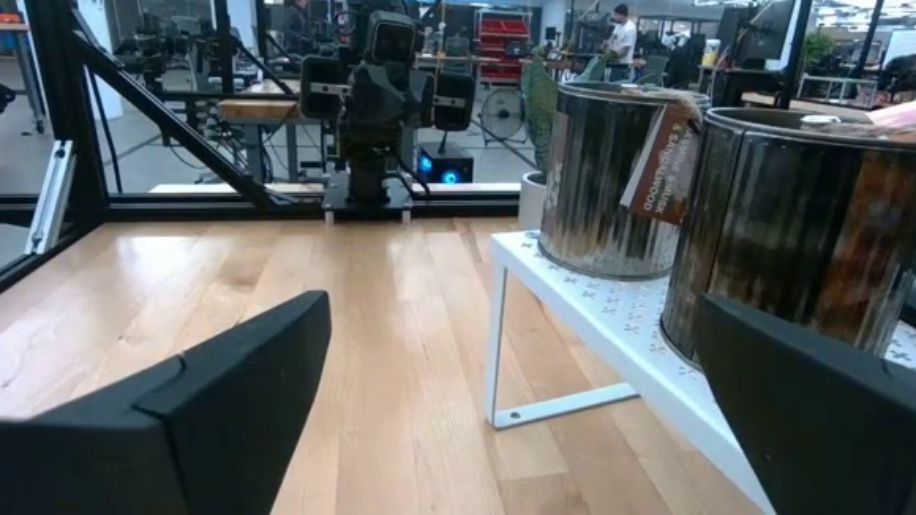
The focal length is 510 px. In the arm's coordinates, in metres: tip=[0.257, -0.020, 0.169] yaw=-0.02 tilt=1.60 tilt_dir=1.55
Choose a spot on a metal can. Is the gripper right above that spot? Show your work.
Metal can: at (817, 204)
Spot straight below the gripper: below the picture
Error right in the picture: about 0.093 m
Error up in the picture: about 0.050 m
Picture right, in the arm's axes = (cos(yaw), sin(yaw)) = (cos(-0.02), sin(-0.02)) = (1.000, -0.020)
Picture up, in the arm's axes = (-sin(yaw), cos(yaw)) = (0.020, 1.000)
Move = error right * picture right + error up * picture up = 0.093 * (1.000, -0.020) + 0.050 * (0.020, 1.000) = (0.094, 0.048) m
Goal = tip + move = (0.257, -0.020) + (0.094, 0.048) = (0.351, 0.028) m
Distance to move = sqrt(0.094^2 + 0.048^2) = 0.106 m
Lined up (within 0.02 m)? 0.106 >= 0.02, so no
